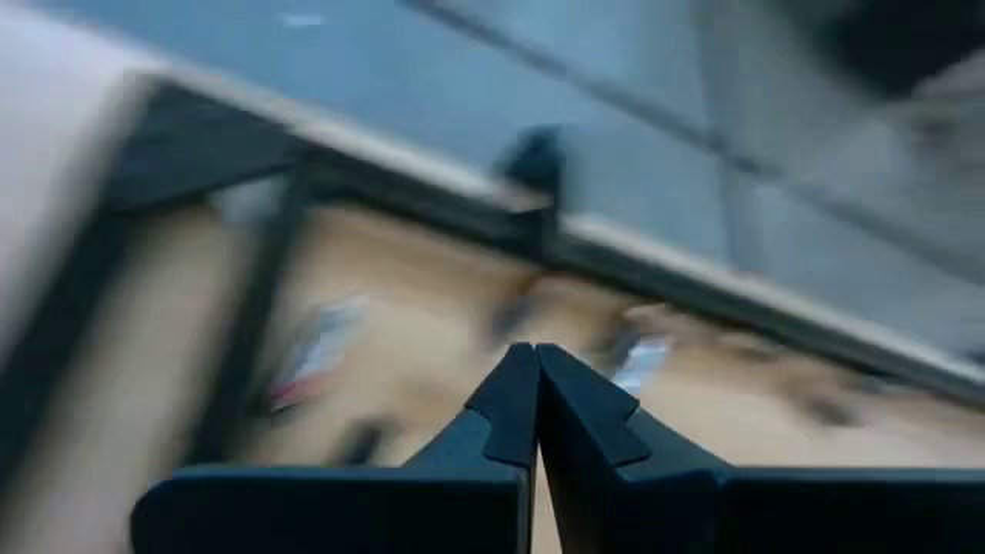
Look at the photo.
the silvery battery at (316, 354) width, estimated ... 19 mm
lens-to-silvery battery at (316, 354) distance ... 202 mm
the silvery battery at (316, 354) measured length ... 54 mm
